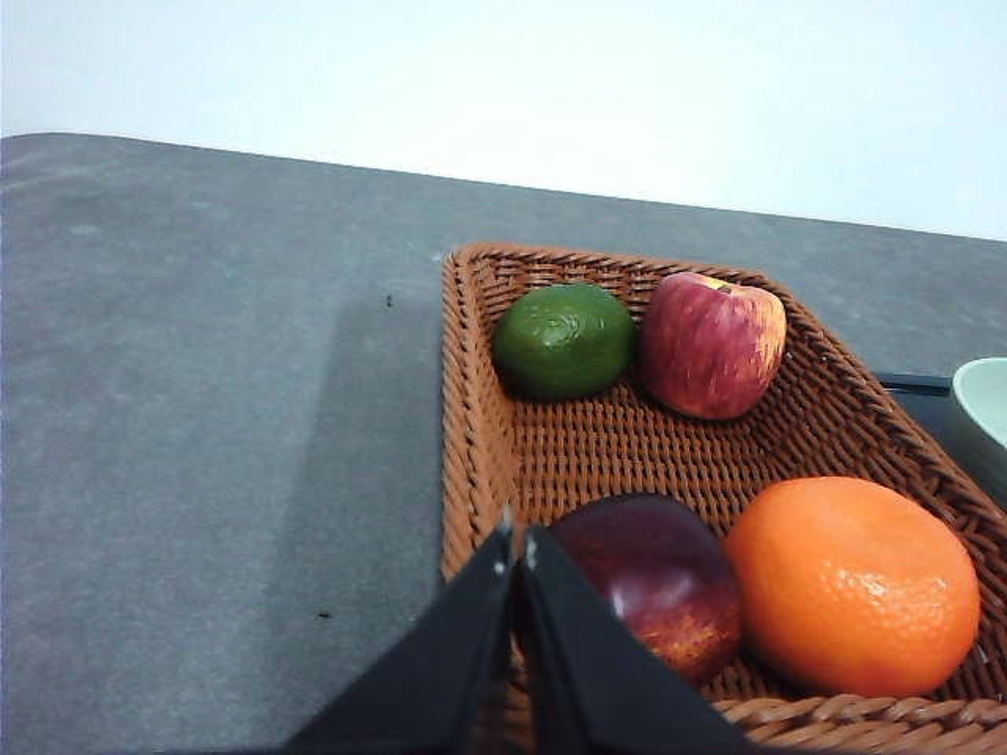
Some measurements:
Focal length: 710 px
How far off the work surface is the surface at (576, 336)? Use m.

About 0.056 metres

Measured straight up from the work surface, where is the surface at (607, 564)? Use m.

About 0.069 metres

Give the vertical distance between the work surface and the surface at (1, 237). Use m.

About 0.000 metres

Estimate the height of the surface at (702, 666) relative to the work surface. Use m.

About 0.048 metres

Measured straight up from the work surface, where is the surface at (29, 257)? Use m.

About 0.000 metres

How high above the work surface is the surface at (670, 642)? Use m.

About 0.057 metres

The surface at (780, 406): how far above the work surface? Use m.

About 0.029 metres

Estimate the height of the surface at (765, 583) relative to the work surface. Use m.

About 0.055 metres

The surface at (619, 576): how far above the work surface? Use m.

About 0.068 metres

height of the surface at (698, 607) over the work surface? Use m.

About 0.063 metres

